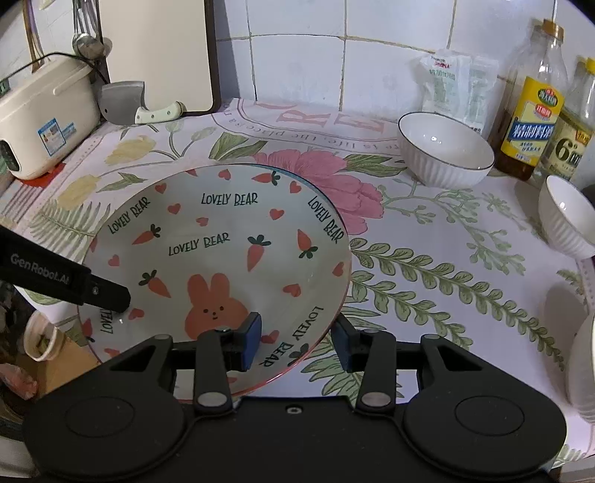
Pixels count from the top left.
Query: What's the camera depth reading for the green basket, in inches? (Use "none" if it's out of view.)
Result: none
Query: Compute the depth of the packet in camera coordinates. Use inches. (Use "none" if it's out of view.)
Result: 10.7 inches
